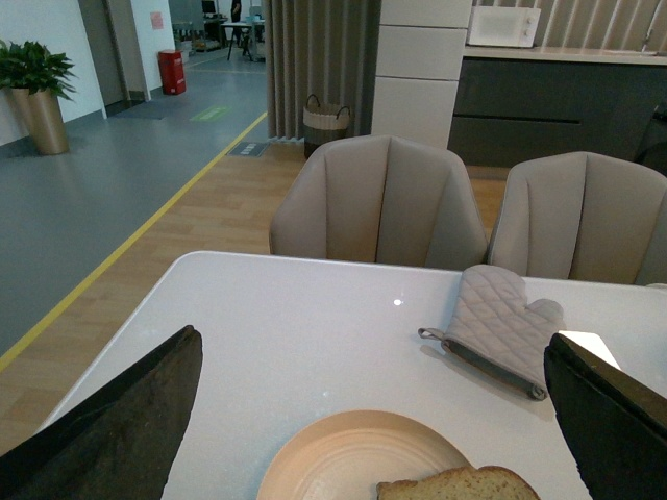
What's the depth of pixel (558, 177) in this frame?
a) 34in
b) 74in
a
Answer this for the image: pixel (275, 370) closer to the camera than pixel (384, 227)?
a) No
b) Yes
b
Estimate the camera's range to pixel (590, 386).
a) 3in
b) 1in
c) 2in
a
